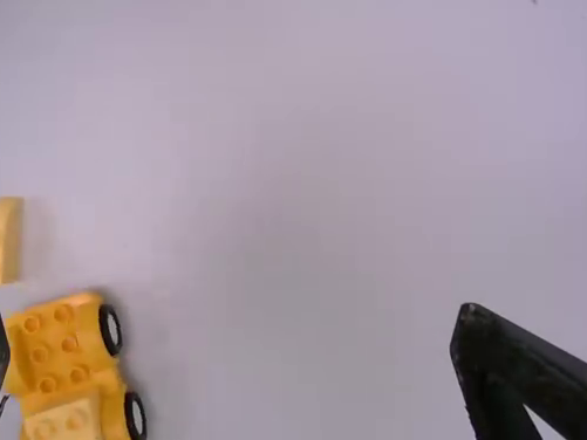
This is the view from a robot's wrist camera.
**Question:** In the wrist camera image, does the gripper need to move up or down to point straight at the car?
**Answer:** down

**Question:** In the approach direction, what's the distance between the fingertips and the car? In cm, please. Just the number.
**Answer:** 10.0

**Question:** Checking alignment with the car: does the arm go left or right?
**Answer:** left

